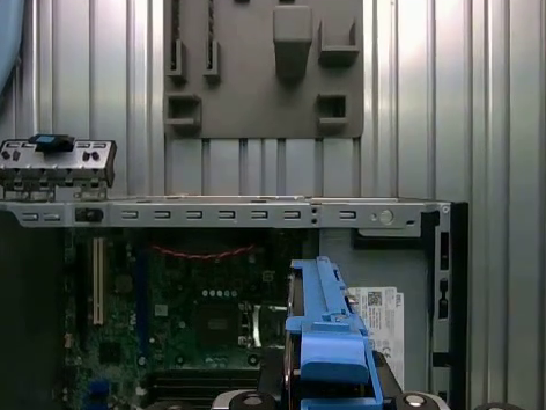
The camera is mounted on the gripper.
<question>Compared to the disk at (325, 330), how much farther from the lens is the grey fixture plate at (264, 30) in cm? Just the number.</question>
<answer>33.4</answer>
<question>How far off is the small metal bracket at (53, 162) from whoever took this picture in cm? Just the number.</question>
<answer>35.6</answer>
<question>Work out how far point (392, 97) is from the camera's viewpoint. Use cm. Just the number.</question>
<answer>47.9</answer>
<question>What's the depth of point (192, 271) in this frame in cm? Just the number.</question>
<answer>47.2</answer>
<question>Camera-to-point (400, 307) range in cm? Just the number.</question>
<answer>32.5</answer>
